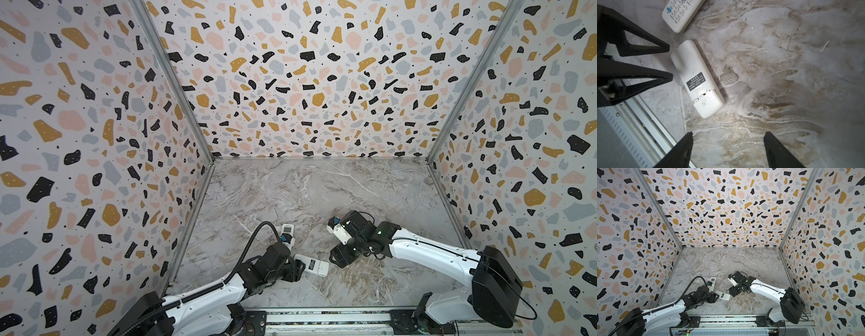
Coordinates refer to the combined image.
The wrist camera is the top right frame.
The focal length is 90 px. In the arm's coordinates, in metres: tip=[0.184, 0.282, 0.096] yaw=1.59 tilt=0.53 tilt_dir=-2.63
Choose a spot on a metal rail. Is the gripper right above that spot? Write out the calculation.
Metal rail: at (644, 120)
Going straight down, the gripper lands at: (739, 112)
Gap right in the picture ~ -0.230 m
Gap up in the picture ~ -0.034 m
Picture right, in the arm's axes = (cos(yaw), sin(yaw)) = (cos(1.59), sin(1.59)) = (-0.019, 1.000)
Picture up, in the arm's axes = (-sin(yaw), cos(yaw)) = (-1.000, -0.019)
Move = gap right * picture right + gap up * picture up = -0.230 * (-0.019, 1.000) + (-0.034) * (-1.000, -0.019) = (0.038, -0.229) m
New position = tip + move = (0.184, 0.282) + (0.038, -0.229) = (0.222, 0.053) m
Length of the move = sqrt(0.038**2 + (-0.229)**2) = 0.232 m
Lined up (within 0.02 m)? 0.232 >= 0.02, so no
